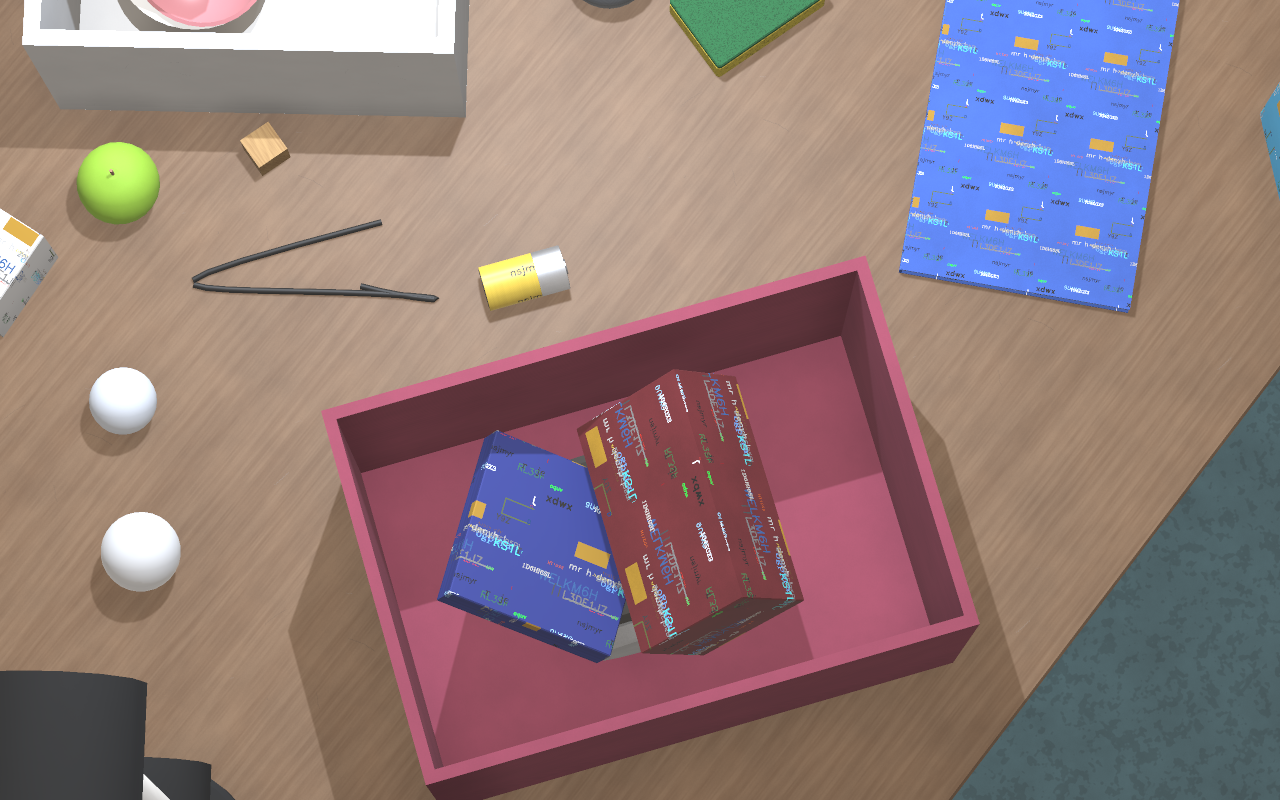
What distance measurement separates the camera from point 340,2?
2.76 m

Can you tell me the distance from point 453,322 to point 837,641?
14.34 inches

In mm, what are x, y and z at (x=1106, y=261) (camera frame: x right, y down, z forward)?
(341, -101, 2715)

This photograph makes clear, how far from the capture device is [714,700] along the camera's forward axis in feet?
8.03

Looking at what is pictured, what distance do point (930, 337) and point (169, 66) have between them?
58.4 centimetres

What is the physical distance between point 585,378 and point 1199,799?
1215mm

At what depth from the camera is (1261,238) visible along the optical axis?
2730mm

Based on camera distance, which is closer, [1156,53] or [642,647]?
[642,647]

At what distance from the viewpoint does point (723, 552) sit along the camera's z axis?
2.47 m

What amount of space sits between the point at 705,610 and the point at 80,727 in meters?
0.63

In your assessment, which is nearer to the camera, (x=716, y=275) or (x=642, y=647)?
(x=642, y=647)

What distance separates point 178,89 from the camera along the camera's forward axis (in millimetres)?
2689

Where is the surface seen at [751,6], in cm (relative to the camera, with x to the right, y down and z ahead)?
(8.2, -28.9, 273.2)

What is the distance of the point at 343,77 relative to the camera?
264.7 cm

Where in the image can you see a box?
(535, 551)

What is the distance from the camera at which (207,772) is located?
2.48 metres

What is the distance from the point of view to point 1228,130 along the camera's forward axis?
9.005ft
